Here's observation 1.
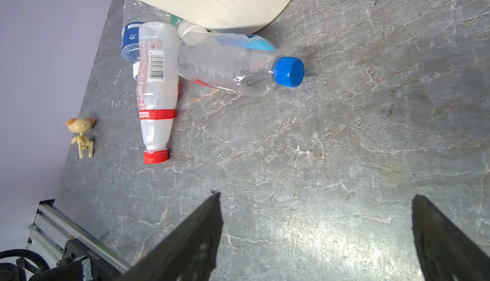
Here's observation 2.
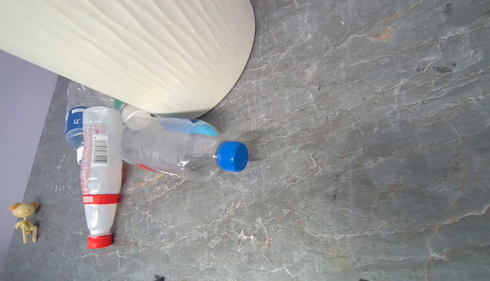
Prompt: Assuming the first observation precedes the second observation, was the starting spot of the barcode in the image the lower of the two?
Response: no

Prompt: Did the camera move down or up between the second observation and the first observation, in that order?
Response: down

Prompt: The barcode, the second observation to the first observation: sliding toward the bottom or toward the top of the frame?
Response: toward the top

